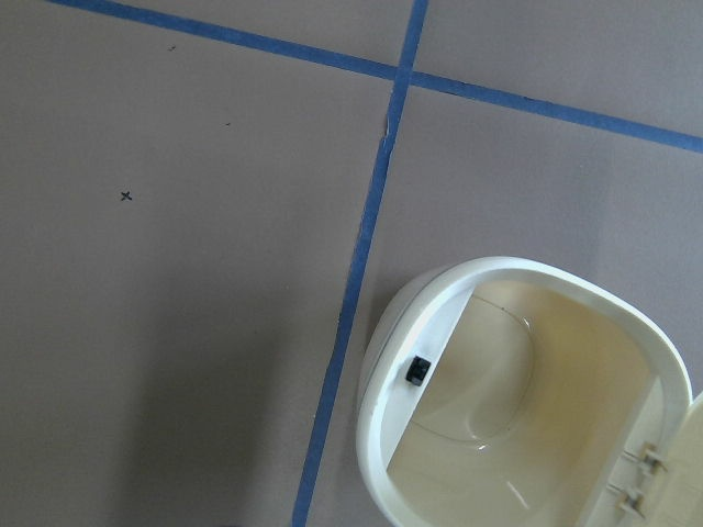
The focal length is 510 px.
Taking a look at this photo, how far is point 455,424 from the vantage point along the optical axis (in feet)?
1.147

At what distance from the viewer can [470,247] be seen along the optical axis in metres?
0.355

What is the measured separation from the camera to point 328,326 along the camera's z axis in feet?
1.161

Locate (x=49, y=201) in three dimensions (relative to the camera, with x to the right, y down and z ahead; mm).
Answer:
(-210, -42, 352)

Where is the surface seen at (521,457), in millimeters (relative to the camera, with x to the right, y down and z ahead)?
(108, 126, 327)

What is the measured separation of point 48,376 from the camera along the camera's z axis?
1.153 feet

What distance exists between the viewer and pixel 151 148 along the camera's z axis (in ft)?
1.157

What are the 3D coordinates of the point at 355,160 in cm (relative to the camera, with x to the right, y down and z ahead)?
(0.2, -7.0, 35.4)

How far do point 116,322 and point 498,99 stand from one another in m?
0.307

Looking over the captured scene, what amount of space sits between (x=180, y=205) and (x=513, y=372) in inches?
10.14

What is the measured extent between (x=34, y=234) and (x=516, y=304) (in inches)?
13.21

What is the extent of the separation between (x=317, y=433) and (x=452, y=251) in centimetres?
15.7

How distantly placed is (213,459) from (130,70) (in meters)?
0.277

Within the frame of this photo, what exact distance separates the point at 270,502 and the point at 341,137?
259 millimetres

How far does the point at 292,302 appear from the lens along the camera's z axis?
1.161ft

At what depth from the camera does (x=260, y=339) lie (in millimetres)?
353

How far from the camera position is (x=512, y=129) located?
1.166 feet

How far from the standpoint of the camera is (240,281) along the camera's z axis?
353 mm
